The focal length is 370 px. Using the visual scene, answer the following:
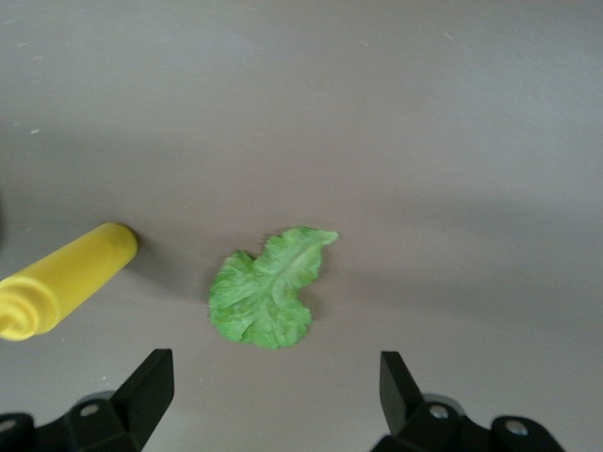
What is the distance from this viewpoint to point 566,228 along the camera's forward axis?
364 mm

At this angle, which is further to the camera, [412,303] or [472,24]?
[412,303]

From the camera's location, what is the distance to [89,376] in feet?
1.475

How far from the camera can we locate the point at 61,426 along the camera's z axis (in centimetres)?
10.3

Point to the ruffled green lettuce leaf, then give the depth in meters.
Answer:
(267,289), 0.385 meters

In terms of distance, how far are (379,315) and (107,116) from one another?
34.8 cm

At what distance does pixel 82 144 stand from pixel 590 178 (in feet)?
1.639

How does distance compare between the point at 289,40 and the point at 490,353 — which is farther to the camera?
the point at 490,353

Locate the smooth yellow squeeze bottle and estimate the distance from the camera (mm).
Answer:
[61,279], 277 mm

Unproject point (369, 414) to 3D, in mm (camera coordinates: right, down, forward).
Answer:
(81, 231, 447)

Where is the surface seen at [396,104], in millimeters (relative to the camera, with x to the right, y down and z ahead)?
(86, -114, 337)

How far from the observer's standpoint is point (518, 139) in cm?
34.1

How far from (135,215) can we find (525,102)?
0.397m

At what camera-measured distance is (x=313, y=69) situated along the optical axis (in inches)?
13.03

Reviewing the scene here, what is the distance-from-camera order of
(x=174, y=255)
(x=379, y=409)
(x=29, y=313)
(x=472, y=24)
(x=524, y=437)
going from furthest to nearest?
(x=379, y=409)
(x=174, y=255)
(x=472, y=24)
(x=29, y=313)
(x=524, y=437)

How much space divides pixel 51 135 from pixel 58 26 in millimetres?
100

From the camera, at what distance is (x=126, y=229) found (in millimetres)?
384

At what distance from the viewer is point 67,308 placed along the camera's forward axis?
27.7 cm

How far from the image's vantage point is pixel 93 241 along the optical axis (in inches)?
13.25
